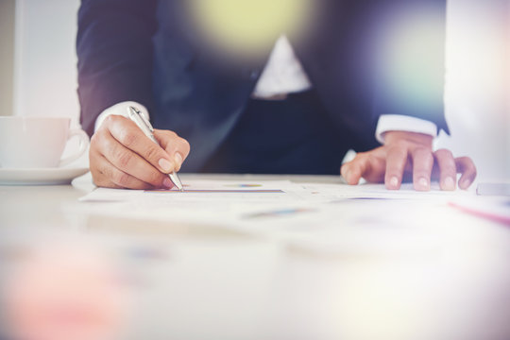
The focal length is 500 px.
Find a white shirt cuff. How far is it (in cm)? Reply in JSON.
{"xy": [403, 126], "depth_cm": 73.4}
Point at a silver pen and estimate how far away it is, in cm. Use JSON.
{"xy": [150, 135], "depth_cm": 49.7}
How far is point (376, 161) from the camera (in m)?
0.61
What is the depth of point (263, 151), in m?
0.94
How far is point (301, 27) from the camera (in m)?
0.83
